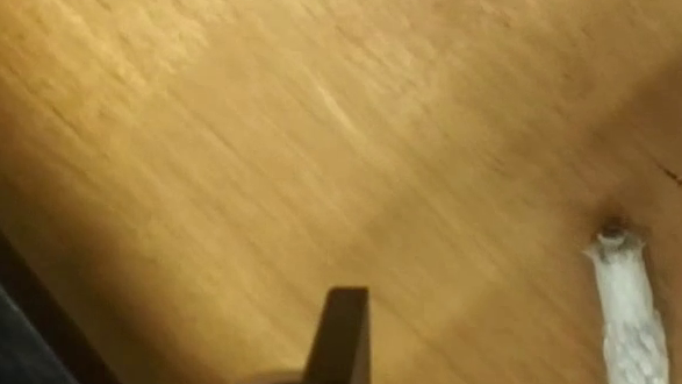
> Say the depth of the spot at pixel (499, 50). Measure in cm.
23.1 centimeters
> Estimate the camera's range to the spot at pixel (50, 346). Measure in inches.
8.6 inches
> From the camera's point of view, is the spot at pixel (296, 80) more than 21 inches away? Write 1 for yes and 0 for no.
0
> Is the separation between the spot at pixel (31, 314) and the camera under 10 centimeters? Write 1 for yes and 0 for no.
0
